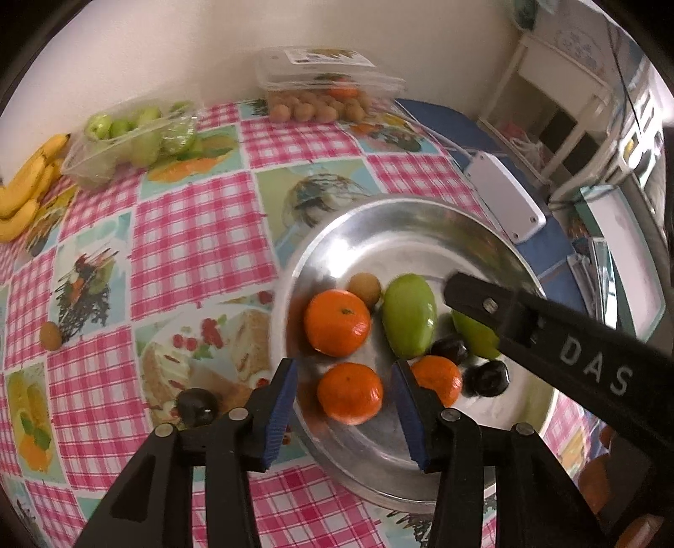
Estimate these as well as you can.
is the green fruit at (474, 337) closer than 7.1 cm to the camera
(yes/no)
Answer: no
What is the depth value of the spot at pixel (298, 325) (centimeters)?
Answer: 15.1 cm from the camera.
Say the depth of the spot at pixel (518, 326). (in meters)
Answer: It's 0.054 m away.
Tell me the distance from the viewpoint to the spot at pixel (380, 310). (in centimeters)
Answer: Depth: 18.2 cm.
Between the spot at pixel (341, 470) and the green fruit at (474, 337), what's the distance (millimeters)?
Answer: Straight line: 123 mm.
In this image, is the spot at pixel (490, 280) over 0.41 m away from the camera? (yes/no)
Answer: no
